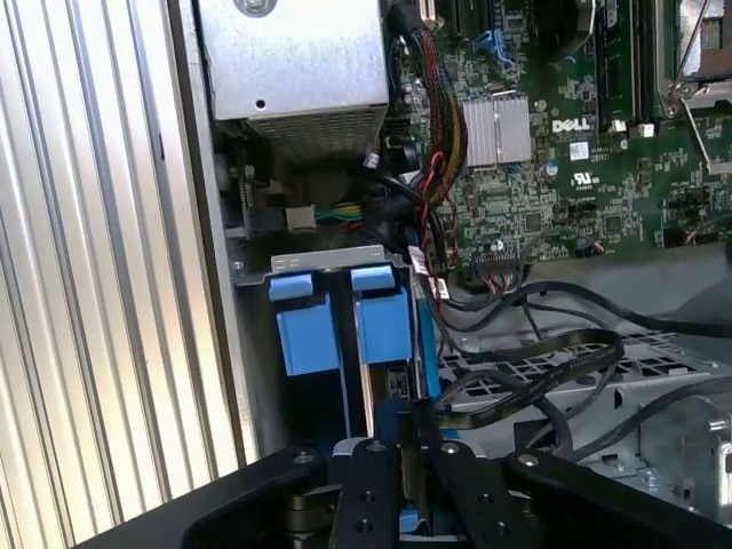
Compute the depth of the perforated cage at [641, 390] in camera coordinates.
It's roughly 10 inches from the lens.
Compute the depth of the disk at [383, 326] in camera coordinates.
It's roughly 7 inches from the lens.
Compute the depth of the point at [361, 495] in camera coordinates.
It's roughly 3 inches from the lens.
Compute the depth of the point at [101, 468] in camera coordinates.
It's roughly 13 inches from the lens.
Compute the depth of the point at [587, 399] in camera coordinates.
It's roughly 10 inches from the lens.
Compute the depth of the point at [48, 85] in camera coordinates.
It's roughly 12 inches from the lens.
